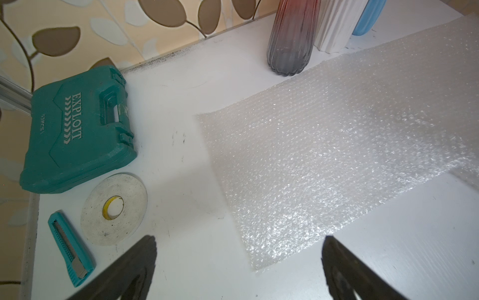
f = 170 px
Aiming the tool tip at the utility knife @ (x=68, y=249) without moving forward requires 301 millimeters left and 195 millimeters down.
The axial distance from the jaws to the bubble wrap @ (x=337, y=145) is 235 millimeters.
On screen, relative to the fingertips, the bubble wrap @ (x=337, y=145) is higher.
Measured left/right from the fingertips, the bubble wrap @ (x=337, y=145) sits 196 millimeters right.
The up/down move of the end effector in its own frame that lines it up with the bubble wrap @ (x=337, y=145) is 56 millimeters down.
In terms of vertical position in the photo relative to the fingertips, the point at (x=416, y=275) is further down.
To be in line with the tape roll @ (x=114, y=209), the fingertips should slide 238 millimeters left.
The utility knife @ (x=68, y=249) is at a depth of 295 millimeters.
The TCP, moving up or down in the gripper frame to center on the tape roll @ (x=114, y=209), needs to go 153 millimeters down.
